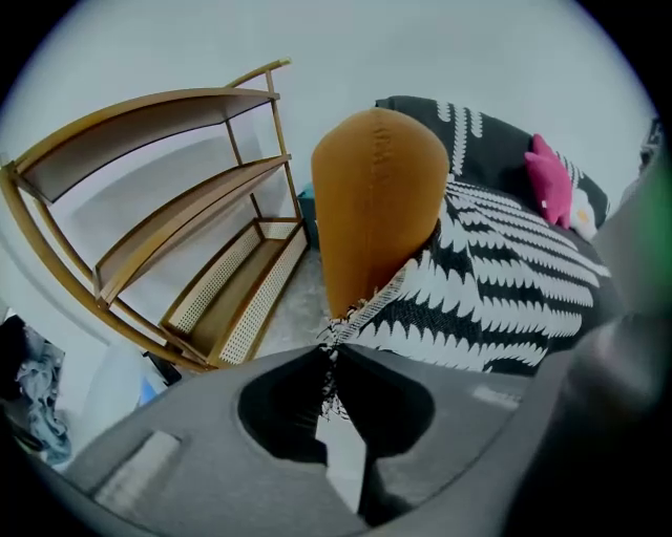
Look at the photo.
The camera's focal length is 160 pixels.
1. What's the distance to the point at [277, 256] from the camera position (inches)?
24 in.
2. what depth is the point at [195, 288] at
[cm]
56 cm.
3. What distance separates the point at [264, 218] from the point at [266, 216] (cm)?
3 cm.
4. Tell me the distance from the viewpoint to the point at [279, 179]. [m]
0.64 m.
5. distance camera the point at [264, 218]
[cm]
78 cm.
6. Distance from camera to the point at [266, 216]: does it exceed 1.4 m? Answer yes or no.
No.
